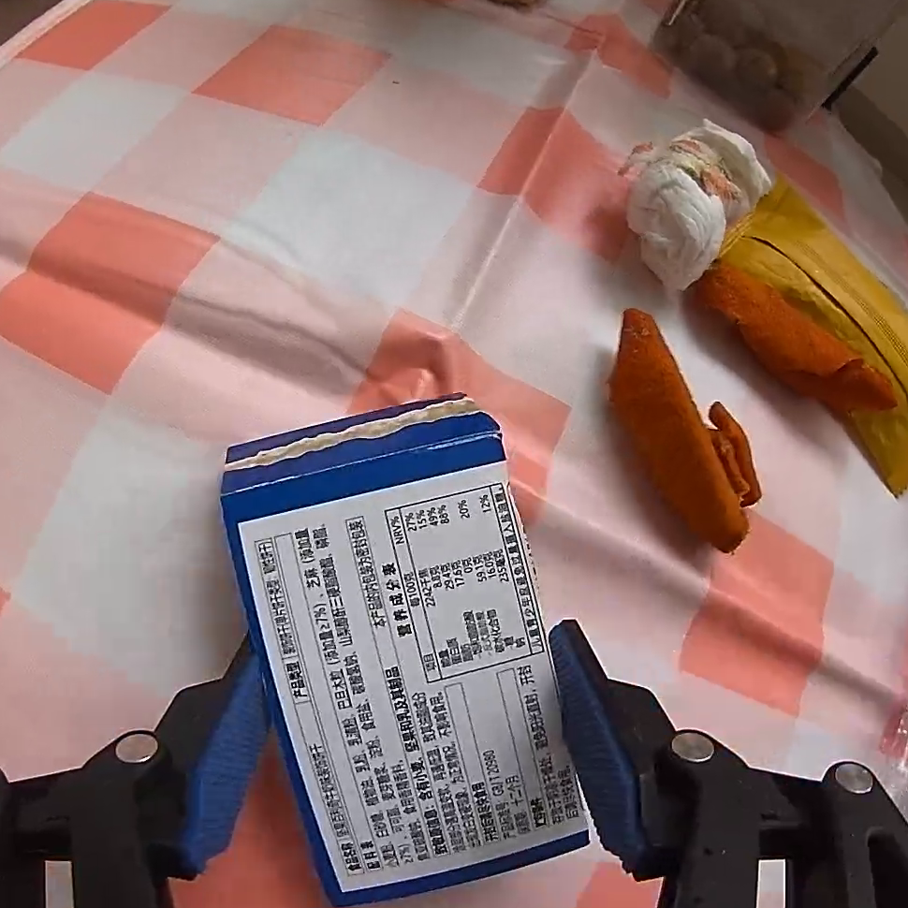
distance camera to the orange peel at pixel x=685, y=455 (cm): 14.2
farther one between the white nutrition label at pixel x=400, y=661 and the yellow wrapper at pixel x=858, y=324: yellow wrapper
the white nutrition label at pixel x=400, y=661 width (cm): 5.2
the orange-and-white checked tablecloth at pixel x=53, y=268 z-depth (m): 0.138
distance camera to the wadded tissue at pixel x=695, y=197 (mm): 147
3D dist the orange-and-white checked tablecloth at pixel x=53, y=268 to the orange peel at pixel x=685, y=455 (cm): 18.9
